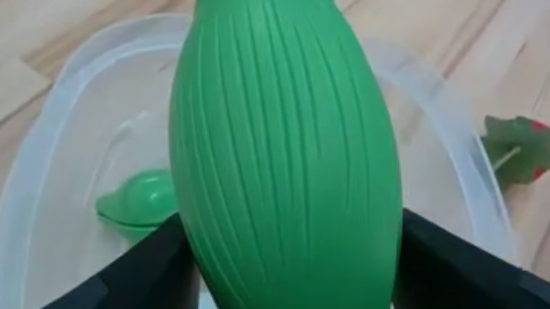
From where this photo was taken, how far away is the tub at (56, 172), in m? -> 0.170 metres
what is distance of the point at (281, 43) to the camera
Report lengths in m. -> 0.082 metres
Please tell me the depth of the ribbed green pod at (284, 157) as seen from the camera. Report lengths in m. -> 0.077 metres
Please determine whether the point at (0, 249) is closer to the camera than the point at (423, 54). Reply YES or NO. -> YES
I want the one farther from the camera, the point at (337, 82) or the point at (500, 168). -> the point at (500, 168)
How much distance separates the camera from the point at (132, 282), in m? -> 0.072 metres
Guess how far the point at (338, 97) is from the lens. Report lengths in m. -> 0.080 metres
